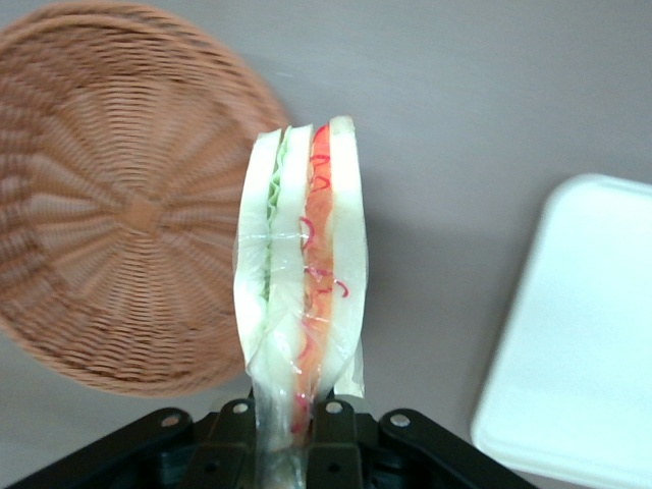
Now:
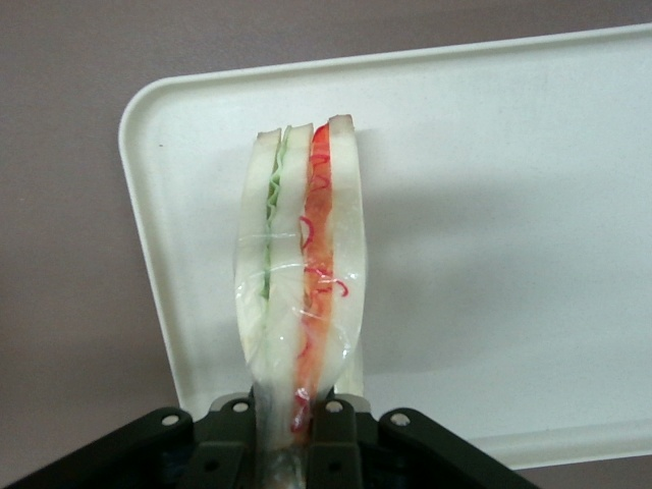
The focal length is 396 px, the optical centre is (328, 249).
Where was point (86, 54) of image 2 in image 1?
[548, 137]
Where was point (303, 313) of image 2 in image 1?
moved
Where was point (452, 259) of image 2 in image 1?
out of view
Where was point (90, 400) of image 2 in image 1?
[415, 356]
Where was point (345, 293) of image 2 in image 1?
moved
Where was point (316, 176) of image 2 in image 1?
moved
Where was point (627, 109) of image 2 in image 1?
out of view
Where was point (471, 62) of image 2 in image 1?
out of view
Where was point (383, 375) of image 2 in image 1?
[630, 410]
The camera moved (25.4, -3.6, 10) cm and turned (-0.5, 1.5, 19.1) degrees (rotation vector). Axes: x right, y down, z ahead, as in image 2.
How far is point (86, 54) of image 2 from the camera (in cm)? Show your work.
In image 1: (548, 137)
Lens distortion: small
With the camera's turn undone = (548, 137) rotated by (0.5, -1.5, -19.1) degrees = (487, 71)
Parallax in x = 487 - 86 = 401 px
Pixels from centre = 487 - 328 = 159 px
Depth = (focal length * move right - pixels from centre * move ahead) / parallax = (396 * 25.4 - 159 * 10) / 401 = (10058.4 - 1590) / 401 = 8468.4 / 401 = 21.1 cm
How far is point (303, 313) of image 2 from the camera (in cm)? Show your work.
In image 1: it moved, so can't triangulate
Depth by eye: about 12.6 cm
